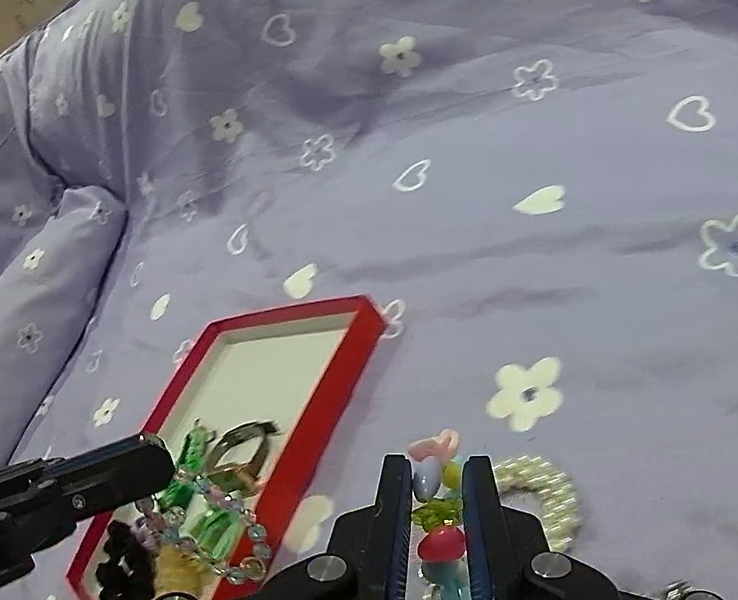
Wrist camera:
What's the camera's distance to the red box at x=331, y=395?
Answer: 12.4 inches
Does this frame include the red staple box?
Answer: no
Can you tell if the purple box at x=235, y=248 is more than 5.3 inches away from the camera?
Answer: I can't answer that: there isn't a purple box in the photo.
